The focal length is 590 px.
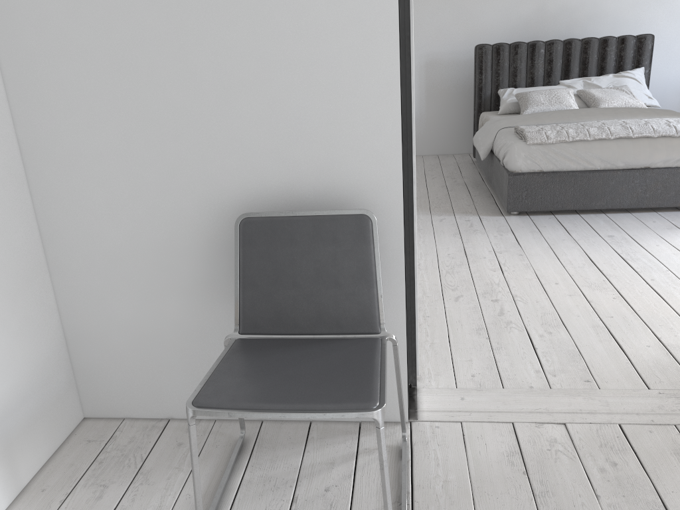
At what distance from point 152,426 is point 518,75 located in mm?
5036

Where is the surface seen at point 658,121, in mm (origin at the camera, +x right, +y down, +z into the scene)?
(2231, -923, 4126)

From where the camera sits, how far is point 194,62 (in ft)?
5.60

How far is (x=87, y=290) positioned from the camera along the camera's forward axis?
2.00m

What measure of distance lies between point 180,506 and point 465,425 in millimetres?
951

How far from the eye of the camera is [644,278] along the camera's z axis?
308 cm

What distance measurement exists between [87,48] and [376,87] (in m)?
0.85

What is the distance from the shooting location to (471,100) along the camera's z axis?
643 centimetres

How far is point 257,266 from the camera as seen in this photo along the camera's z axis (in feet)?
5.70

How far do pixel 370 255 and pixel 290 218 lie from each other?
0.26m

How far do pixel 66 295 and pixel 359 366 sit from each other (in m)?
1.11

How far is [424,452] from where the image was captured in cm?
189

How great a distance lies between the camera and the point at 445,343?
255 centimetres

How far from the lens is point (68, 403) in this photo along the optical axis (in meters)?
2.09

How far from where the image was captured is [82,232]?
1928 mm

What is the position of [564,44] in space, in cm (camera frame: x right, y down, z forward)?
(217, -202, 570)

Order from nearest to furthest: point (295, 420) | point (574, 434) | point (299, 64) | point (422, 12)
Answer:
1. point (299, 64)
2. point (574, 434)
3. point (295, 420)
4. point (422, 12)

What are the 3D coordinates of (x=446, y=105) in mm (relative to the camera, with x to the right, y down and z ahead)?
(1172, -1625, 6478)

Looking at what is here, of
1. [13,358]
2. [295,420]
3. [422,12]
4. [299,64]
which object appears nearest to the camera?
[299,64]

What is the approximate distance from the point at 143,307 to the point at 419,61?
5.13 meters

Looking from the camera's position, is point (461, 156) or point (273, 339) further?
point (461, 156)

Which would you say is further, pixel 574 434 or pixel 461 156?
pixel 461 156

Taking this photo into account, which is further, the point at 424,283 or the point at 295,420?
the point at 424,283
